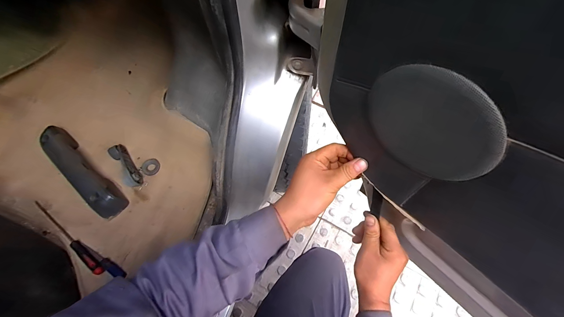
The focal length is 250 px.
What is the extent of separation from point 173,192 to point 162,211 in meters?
0.045

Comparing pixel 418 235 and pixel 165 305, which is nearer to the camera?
pixel 165 305

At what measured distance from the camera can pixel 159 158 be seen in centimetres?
57.3

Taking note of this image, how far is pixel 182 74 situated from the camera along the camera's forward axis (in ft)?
1.654

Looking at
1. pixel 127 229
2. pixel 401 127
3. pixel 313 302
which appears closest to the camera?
pixel 401 127

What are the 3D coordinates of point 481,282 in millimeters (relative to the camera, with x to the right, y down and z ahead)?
(293, 183, 371)

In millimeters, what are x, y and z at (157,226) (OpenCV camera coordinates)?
(-257, 140, 520)

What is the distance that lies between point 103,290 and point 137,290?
0.117 feet

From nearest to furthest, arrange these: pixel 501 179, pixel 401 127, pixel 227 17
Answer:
pixel 401 127 → pixel 227 17 → pixel 501 179

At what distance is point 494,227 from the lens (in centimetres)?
35.1

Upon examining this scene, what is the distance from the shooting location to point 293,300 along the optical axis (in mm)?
583

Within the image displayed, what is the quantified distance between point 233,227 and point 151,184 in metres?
0.305

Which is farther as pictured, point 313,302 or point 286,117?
point 313,302

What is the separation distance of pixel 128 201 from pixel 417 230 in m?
0.566

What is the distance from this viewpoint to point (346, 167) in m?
0.350

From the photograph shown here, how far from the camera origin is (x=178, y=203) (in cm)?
53.3

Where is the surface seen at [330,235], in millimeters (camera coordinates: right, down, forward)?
(177, 278, 910)

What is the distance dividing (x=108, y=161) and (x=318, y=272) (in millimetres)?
591

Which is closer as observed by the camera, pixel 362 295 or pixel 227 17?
pixel 227 17

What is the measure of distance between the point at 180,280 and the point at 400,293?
30.49 inches

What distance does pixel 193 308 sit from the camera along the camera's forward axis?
329mm

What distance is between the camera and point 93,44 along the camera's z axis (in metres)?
0.624

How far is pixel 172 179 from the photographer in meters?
0.551
